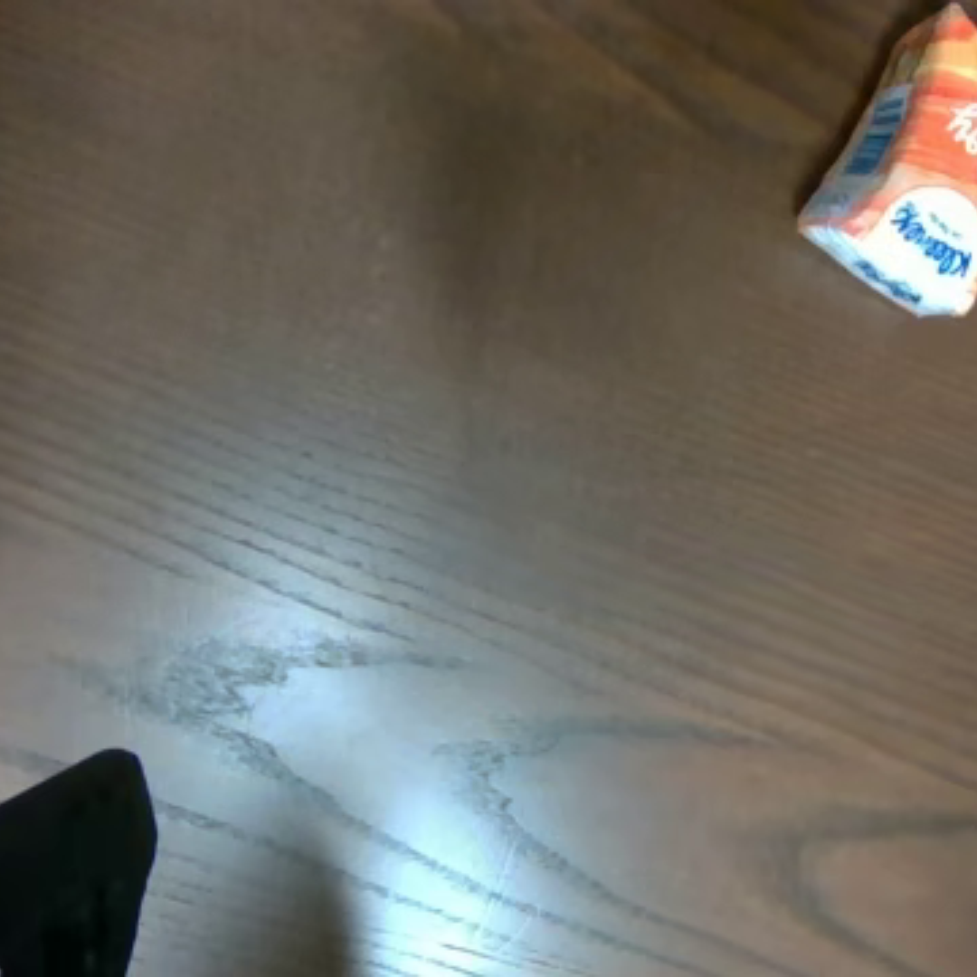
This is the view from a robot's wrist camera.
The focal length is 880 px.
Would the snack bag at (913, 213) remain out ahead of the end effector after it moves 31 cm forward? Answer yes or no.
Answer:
no
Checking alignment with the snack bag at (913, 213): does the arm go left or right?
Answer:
From what I can see, right.
